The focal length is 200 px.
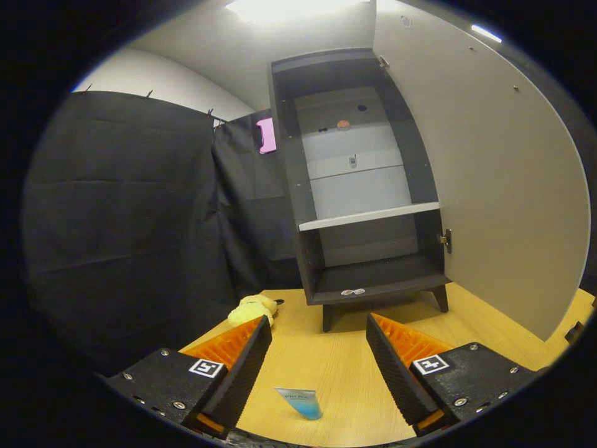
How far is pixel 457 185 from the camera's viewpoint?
281 millimetres

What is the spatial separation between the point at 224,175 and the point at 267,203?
340mm

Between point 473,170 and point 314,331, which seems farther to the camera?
point 314,331

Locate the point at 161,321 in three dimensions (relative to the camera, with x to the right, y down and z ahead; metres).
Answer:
(-0.643, 0.487, 0.662)

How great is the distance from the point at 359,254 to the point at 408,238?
18.1 centimetres

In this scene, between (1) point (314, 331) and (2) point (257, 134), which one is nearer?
(1) point (314, 331)

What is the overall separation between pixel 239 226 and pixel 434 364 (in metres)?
1.08

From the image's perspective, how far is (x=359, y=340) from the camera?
38.0 centimetres

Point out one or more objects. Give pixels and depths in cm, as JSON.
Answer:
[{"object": "yellow plush toy", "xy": [254, 308], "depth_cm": 50.2}, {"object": "dark cabinet", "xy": [362, 186], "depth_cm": 66.1}, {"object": "pink clip", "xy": [266, 135], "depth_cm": 117.8}, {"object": "white shelf", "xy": [369, 215], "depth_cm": 40.2}, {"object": "wooden table", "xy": [328, 368], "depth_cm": 30.7}]

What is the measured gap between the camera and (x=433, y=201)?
43.7 centimetres

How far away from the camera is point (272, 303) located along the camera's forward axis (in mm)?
593

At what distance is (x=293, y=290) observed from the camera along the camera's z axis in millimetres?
757

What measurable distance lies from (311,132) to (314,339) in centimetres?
77.5

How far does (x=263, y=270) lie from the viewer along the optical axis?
3.385ft

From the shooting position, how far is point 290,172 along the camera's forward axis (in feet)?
1.50

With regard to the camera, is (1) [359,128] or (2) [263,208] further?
(2) [263,208]

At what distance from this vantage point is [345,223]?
41.8cm

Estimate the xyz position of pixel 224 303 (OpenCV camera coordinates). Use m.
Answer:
(-0.391, 0.463, 0.930)
